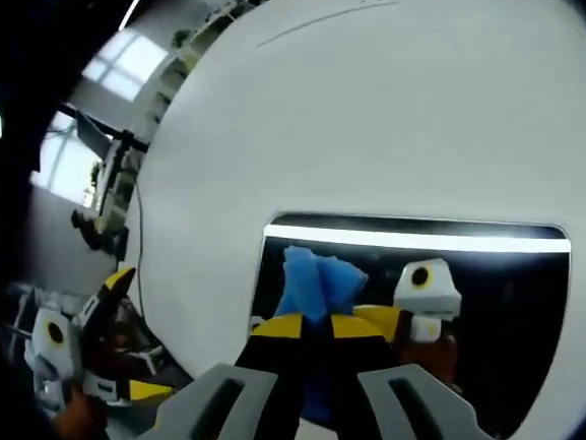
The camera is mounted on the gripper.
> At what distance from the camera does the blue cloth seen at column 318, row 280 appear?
Close to 10.9 cm.
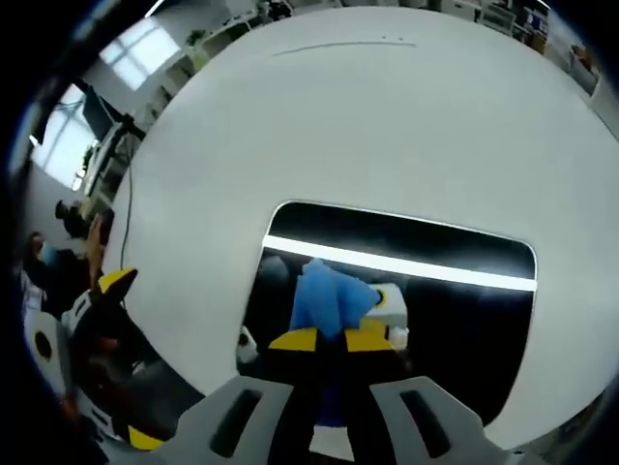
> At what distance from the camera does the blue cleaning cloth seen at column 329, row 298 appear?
Close to 10.9 cm.
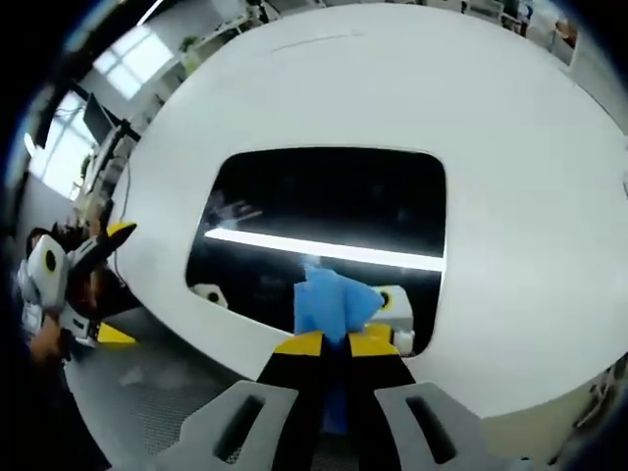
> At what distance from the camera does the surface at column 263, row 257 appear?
Close to 16.6 cm.
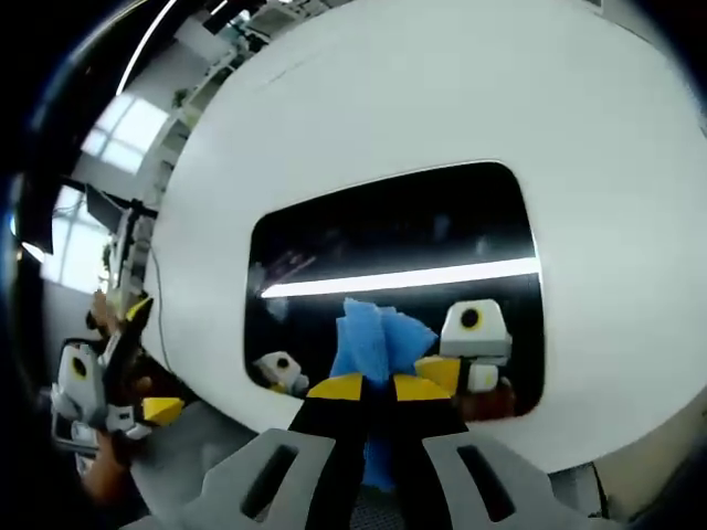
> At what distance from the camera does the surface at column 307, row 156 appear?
Close to 21.1 cm.
